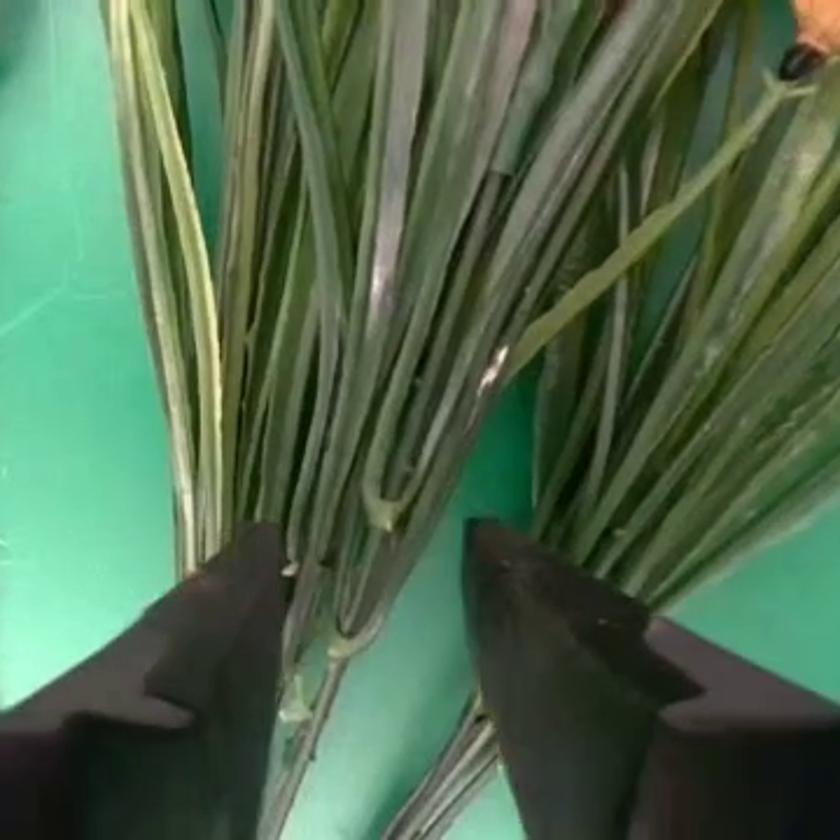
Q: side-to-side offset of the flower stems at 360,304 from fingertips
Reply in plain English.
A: Estimate: 3 millimeters left.
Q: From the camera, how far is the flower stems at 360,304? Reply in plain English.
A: Its depth is about 111 millimeters.
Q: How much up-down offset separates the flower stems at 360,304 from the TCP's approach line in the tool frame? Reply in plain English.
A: A correction of 32 millimeters up.
